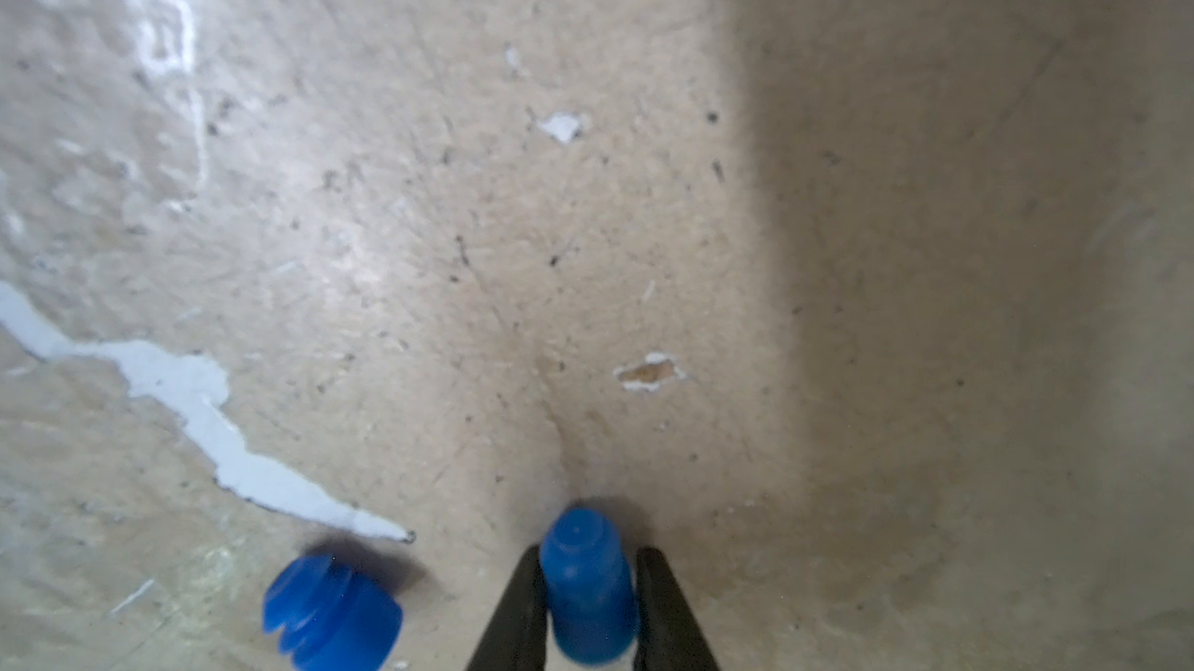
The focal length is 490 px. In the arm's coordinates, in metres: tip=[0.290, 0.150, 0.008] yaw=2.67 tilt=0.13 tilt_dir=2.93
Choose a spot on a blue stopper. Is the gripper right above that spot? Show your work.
Blue stopper: pixel (586, 588)
Going straight down, the gripper lands at: (592, 576)
Gap right in the picture ≈ -0.001 m
Gap up in the picture ≈ 0.012 m (as if seen from straight overhead; perspective puts the point's pixel below the landing spot)
Picture right, in the arm's axes = (cos(yaw), sin(yaw)) = (cos(2.67), sin(2.67)) = (-0.891, 0.454)
Picture up, in the arm's axes = (-sin(yaw), cos(yaw)) = (-0.454, -0.891)
Move = gap right · picture right + gap up · picture up = -0.001 · (-0.891, 0.454) + 0.012 · (-0.454, -0.891) = (-0.005, -0.011) m
Target = tip + move = (0.290, 0.150) + (-0.005, -0.011) = (0.285, 0.139) m
Length of the move = √((-0.005)² + (-0.011)²) = 0.012 m
Lined up (within 0.02 m)? 0.012 < 0.02, so yes
